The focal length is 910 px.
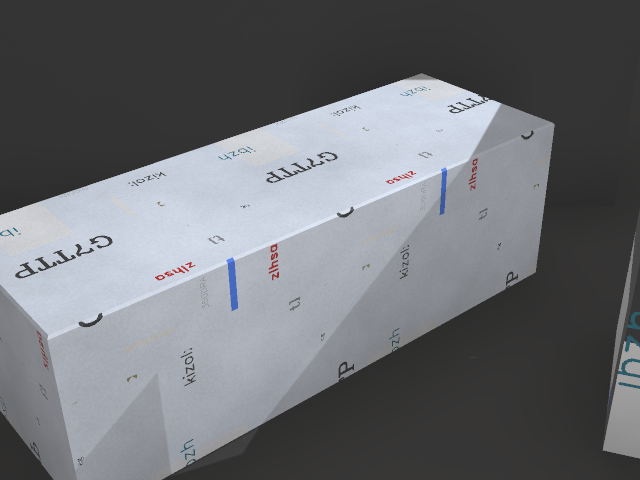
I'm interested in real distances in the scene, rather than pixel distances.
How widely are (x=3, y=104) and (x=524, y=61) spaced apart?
0.232 m

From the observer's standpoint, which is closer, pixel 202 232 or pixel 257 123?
pixel 202 232

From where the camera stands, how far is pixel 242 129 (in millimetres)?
411

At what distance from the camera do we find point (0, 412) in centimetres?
31.1

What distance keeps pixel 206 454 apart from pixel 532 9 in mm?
226

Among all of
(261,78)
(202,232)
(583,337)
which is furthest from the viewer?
(261,78)

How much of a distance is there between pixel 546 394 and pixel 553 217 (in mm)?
127

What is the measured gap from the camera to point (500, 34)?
1.267ft

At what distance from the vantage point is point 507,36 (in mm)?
386

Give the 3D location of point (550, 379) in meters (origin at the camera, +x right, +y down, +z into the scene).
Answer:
(0.082, 0.050, 0.322)

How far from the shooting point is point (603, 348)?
13.24 inches

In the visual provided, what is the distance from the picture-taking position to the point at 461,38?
387 mm

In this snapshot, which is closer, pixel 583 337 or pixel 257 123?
pixel 583 337

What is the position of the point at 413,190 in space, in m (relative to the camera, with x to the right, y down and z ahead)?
(0.032, -0.017, 0.306)

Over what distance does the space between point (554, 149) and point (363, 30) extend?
0.104m

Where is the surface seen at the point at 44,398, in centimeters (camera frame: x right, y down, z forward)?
(-7.8, 4.5, 25.7)

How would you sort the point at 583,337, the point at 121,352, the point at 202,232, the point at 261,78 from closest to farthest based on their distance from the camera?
1. the point at 121,352
2. the point at 202,232
3. the point at 583,337
4. the point at 261,78

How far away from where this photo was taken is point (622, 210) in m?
0.425

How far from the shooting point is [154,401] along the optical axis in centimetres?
26.7

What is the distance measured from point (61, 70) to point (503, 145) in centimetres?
19.7

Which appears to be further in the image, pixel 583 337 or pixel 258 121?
pixel 258 121

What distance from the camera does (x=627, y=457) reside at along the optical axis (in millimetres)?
286

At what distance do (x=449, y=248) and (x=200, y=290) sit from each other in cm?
10.9
